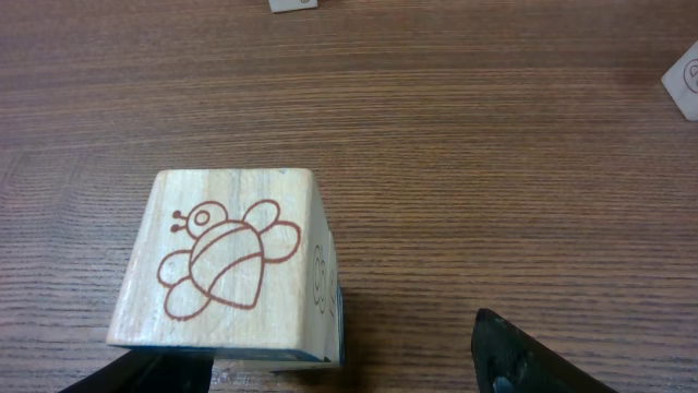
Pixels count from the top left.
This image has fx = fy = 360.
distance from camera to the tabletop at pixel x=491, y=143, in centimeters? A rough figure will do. 17 centimeters.
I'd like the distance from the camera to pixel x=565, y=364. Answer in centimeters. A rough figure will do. 6 centimeters.
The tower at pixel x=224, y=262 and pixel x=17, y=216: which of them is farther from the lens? Pixel x=17, y=216.
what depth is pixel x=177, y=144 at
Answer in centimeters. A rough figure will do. 18 centimeters.
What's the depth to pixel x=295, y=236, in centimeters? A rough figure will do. 6 centimeters.
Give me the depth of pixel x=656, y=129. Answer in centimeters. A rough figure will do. 17 centimeters.
